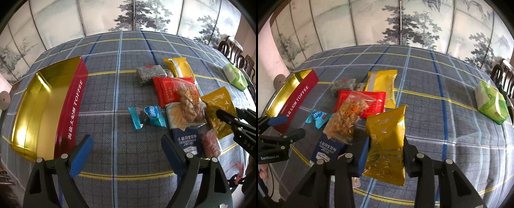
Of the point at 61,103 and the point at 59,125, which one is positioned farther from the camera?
the point at 61,103

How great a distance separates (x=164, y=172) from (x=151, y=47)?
13.87 inches

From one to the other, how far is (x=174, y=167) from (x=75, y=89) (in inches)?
7.33

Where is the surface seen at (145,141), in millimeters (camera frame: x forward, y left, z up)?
(148, -29, -51)

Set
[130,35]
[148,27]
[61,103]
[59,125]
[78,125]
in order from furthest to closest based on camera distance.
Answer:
[148,27] → [130,35] → [61,103] → [78,125] → [59,125]

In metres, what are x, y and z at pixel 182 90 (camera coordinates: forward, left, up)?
(0.154, -0.098, 0.033)

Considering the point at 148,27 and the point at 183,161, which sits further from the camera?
the point at 148,27

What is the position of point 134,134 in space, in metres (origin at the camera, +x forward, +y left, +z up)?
(0.153, -0.010, -0.042)

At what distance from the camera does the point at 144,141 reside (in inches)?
5.80

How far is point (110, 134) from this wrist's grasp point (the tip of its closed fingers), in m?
0.037

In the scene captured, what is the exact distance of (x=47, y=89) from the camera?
8.34 inches

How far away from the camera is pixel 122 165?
13.0cm

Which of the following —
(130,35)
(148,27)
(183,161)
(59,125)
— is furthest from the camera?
(148,27)

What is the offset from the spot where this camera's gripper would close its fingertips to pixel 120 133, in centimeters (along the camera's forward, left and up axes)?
(2.5, 1.1, -0.5)

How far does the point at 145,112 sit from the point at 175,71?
0.445ft

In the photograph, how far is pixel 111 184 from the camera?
0.377 ft

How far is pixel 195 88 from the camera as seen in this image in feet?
0.506

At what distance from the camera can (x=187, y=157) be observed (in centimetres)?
6.5

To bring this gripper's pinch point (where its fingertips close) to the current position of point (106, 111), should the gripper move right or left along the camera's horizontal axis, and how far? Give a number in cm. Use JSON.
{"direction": "left", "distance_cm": 3.8}

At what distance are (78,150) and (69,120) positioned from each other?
79mm

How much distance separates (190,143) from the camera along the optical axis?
0.126 metres

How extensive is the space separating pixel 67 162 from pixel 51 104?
0.190 m

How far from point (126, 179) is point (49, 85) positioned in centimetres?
30.1

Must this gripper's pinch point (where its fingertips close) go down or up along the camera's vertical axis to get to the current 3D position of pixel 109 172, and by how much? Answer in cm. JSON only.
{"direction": "down", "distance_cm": 6.1}

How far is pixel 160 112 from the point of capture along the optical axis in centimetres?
16.3

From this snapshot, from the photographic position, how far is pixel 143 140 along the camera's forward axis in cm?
14.8
